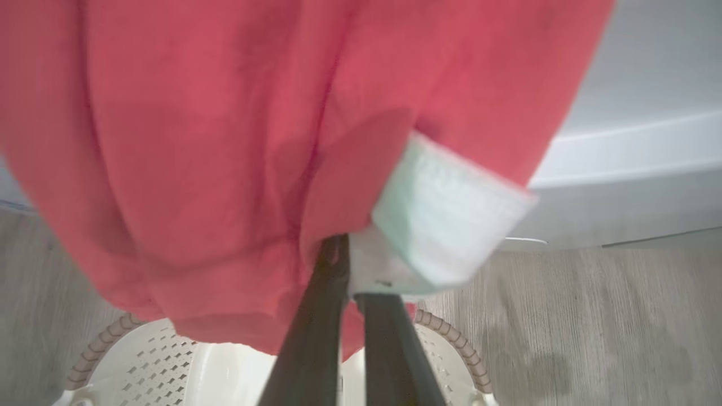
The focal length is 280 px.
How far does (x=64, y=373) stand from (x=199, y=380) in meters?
0.17

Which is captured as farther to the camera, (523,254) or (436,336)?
(523,254)

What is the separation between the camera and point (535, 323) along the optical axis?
1.180 ft

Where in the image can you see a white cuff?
[445,220]

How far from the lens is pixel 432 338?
0.21 m

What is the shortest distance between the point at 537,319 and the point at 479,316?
0.08 metres

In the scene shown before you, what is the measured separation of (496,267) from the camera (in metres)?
0.38

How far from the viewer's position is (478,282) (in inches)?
14.93

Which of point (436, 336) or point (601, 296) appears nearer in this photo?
point (436, 336)

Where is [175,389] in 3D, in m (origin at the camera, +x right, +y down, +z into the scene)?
(-0.186, 0.198, 0.270)

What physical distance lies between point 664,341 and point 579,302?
0.488 feet

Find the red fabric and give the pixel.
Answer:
(198,141)

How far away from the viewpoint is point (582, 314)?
1.215 feet

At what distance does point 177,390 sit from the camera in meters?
0.28

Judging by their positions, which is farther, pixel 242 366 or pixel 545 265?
pixel 545 265

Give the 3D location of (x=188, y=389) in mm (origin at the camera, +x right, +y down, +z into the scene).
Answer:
(-184, 209, 288)

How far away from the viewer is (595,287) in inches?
15.18

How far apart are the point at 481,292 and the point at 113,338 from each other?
384mm

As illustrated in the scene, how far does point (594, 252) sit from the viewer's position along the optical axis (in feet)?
1.32
